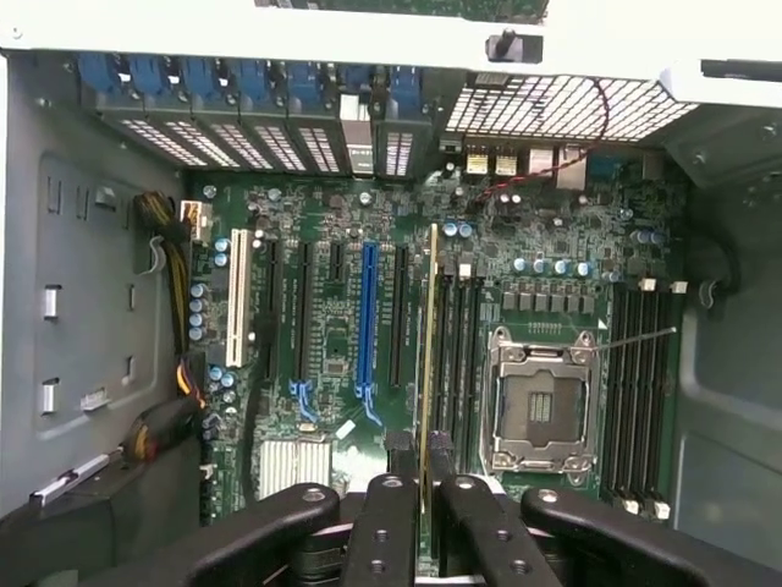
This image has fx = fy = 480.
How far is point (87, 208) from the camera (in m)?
0.21
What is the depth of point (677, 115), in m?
0.23
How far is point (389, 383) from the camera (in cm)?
31.2
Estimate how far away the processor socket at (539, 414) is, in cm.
31.6
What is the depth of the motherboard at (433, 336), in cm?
31.6
